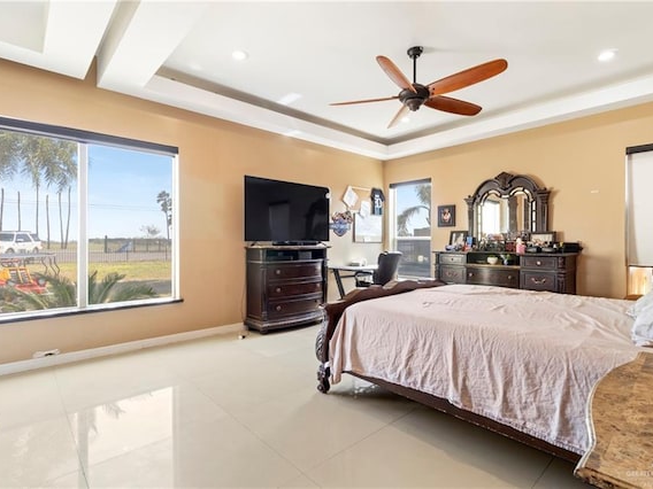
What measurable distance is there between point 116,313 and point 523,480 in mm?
3785

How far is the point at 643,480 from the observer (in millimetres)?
550

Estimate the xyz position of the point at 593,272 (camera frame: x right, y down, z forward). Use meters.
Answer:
(3.21, 0.34, 4.18)

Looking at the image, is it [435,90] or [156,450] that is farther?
[435,90]

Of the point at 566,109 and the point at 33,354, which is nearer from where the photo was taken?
the point at 33,354

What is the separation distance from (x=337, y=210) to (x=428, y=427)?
156 inches

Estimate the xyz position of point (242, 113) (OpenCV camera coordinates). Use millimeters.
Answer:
(-1036, -1610, 4223)

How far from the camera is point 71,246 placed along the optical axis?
3.51 meters

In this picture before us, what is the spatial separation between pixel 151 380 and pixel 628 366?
3166 mm

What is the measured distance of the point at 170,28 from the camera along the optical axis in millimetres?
2515

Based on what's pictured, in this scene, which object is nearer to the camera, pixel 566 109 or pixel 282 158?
pixel 566 109

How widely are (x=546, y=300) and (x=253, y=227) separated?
3.29 metres

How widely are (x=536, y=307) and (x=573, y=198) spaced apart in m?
2.62

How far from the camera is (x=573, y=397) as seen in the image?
1570mm

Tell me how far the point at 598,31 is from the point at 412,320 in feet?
9.57

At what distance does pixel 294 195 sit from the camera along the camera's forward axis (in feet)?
16.1

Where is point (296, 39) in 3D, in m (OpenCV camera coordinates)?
(-0.27, -1.80, 3.04)

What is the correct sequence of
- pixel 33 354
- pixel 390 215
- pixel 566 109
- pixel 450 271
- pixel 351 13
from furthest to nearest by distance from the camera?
pixel 390 215, pixel 450 271, pixel 566 109, pixel 33 354, pixel 351 13

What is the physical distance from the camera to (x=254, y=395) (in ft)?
8.80

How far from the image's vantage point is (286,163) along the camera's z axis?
507cm

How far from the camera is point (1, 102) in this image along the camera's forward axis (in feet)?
9.92

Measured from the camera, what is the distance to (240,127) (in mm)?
4578

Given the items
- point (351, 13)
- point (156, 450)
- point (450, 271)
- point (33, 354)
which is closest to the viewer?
point (156, 450)
